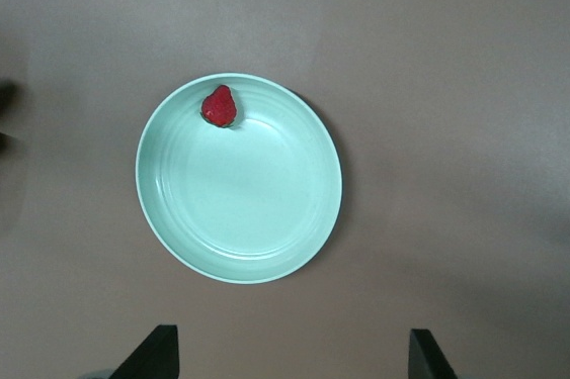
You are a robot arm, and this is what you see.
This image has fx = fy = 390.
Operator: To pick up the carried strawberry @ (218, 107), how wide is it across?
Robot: Width-wise, the carried strawberry @ (218, 107) comes in at 3cm.
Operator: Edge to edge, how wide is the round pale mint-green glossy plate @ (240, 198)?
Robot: For the round pale mint-green glossy plate @ (240, 198), the width is 20cm.
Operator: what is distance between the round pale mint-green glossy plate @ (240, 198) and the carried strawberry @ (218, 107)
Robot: The real-world distance between the round pale mint-green glossy plate @ (240, 198) and the carried strawberry @ (218, 107) is approximately 9cm.
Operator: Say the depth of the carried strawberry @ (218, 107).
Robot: The carried strawberry @ (218, 107) sits 34cm from the camera.
